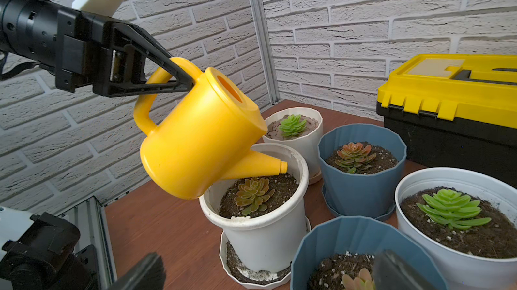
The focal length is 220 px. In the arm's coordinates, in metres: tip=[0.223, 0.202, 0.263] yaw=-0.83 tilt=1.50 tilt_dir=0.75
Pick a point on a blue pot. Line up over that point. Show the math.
Blue pot: pixel (341, 238)
Where the gripper would land: below the image
Error right in the image: about 0.051 m
Error up in the image: about 0.120 m
Image right, in the arm's axes = (cos(yaw), sin(yaw)) = (cos(-0.83), sin(-0.83)) = (0.675, -0.738)
Image up, in the arm's axes = (-sin(yaw), cos(yaw)) = (0.738, 0.675)
Move = error right * image right + error up * image up = 0.051 * (0.675, -0.738) + 0.120 * (0.738, 0.675) = (0.123, 0.043) m
New position = tip + move = (0.223, 0.202) + (0.123, 0.043) = (0.346, 0.245) m
Distance to move = sqrt(0.123^2 + 0.043^2) = 0.130 m
Lined up to begin with (within 0.02 m)? 0.130 >= 0.02, so no
